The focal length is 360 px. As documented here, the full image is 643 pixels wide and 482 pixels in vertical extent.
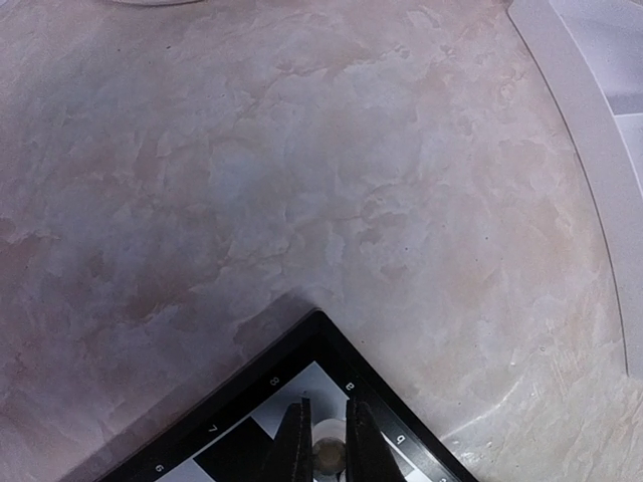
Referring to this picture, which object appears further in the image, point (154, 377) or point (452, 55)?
point (452, 55)

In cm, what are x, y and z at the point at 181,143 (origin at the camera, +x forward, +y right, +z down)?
(14.9, -6.4, -4.5)

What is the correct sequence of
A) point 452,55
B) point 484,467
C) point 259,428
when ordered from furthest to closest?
point 452,55 → point 484,467 → point 259,428

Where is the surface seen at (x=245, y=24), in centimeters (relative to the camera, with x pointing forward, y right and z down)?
(16.2, -4.1, -11.6)

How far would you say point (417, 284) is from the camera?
0.150 meters

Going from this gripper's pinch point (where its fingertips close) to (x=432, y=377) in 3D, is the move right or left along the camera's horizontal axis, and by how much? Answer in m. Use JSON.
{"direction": "right", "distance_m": 0.047}

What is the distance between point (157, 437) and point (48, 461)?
0.074 metres

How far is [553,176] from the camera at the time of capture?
16.6 cm

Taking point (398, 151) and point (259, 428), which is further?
point (398, 151)

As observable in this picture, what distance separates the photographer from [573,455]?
14.4cm

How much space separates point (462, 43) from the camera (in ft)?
0.569

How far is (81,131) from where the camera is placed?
145 mm

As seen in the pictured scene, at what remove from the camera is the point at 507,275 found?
15.5cm

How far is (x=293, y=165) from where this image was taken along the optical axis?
0.501ft

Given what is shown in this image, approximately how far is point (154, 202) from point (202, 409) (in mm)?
89

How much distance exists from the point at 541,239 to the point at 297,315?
12.8 centimetres

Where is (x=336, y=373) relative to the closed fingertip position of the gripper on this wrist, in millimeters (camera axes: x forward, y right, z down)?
(31, 4, -2)

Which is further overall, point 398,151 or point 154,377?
point 398,151

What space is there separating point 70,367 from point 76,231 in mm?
64

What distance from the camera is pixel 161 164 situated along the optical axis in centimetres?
14.7

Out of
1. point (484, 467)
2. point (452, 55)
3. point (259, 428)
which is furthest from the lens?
point (452, 55)

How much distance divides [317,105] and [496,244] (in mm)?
107

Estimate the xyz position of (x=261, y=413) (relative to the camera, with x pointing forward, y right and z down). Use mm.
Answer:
(120, -23, 64)

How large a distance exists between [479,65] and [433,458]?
0.201 m

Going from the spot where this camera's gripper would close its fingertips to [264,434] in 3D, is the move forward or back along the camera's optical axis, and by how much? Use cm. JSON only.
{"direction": "forward", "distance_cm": 2.5}

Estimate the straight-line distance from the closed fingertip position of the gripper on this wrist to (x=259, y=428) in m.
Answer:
0.040

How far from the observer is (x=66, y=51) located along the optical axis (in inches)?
5.94
